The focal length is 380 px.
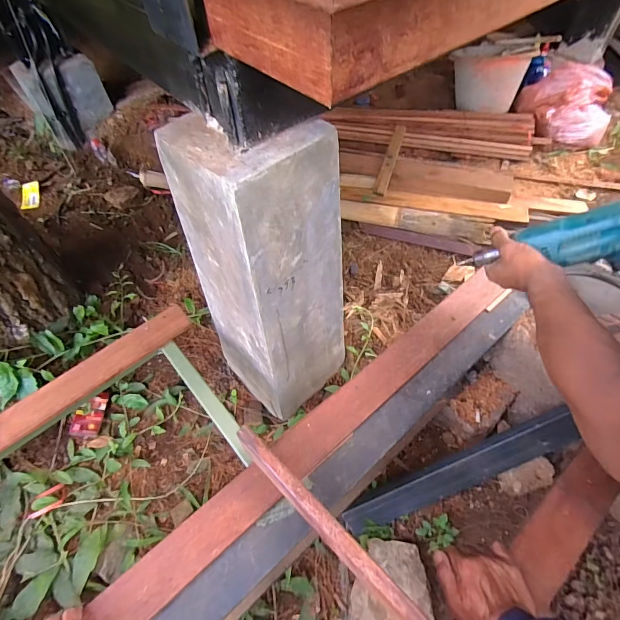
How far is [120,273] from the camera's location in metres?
1.147

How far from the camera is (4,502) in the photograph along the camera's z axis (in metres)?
0.802

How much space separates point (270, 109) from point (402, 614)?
55.7 centimetres

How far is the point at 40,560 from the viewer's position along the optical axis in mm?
756

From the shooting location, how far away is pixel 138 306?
1.095 metres

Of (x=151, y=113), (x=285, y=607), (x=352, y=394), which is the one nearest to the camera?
(x=352, y=394)

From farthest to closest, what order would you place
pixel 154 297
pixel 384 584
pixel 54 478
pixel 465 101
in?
pixel 465 101
pixel 154 297
pixel 54 478
pixel 384 584

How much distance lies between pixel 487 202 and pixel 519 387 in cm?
58.3

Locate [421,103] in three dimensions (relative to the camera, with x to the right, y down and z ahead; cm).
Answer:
(44.9, -83.5, 154.0)

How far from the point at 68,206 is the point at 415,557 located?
147.4cm

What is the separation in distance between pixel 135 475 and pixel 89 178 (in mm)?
1183

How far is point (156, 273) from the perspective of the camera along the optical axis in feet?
3.875

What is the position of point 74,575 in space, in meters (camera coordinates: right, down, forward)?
(-0.445, 0.503, 0.722)

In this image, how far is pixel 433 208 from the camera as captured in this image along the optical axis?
3.660 feet

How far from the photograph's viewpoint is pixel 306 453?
23.05 inches

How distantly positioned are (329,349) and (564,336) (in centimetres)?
48.3

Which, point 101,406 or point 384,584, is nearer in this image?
point 384,584

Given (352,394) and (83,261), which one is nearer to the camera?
(352,394)

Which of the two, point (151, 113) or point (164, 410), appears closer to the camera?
point (164, 410)

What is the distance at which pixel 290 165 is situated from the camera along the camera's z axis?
0.435m

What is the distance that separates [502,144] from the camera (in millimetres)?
1290

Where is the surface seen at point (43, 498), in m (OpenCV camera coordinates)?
(-0.564, 0.398, 0.801)

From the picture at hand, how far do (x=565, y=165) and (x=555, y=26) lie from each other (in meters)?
0.652
